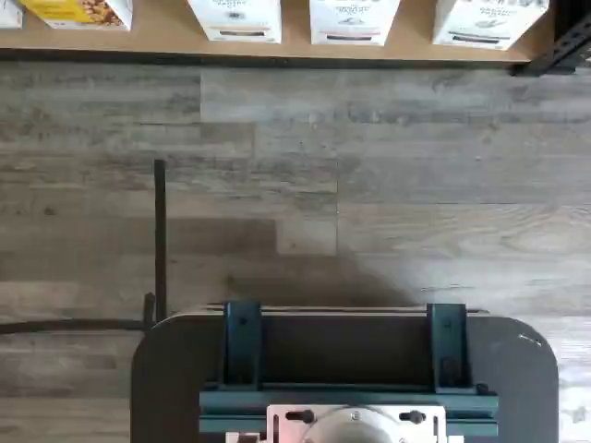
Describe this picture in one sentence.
A view from above shows a grey wood-look floor, a shelf with cartons along the top, and dark equipment with teal rails and a pale metal plate at the bottom.
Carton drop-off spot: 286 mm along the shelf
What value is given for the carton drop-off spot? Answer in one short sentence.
The carton drop-off spot is given as 286 mm along the shelf.
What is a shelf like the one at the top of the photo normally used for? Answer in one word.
Storage
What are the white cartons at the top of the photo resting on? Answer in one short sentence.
The white cartons are resting on a light brown shelf.
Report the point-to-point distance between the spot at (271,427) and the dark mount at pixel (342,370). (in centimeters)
11.2
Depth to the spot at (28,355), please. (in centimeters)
100.8
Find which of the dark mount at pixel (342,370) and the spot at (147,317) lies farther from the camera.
spot at (147,317)
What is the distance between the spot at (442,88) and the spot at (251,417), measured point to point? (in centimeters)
68.3
